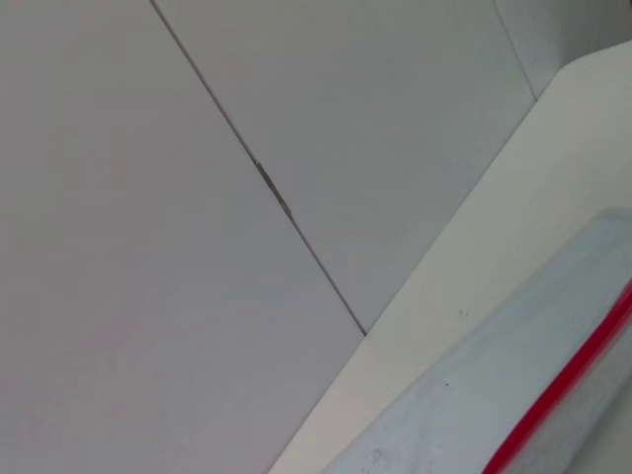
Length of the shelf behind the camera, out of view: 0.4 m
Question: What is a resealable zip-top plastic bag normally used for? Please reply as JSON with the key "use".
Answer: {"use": "storing and protecting small items or food"}

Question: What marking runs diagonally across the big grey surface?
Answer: A thin dark line or seam

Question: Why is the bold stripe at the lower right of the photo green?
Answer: The stripe is actually red, not green.

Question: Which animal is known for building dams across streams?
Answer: The beaver

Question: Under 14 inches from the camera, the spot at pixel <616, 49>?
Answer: no

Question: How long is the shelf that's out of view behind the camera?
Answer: 0.4 m

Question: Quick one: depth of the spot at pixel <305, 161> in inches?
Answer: ~17.5 inches

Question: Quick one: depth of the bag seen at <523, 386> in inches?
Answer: ~13.3 inches

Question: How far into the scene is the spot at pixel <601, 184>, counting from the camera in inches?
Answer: ~18.6 inches

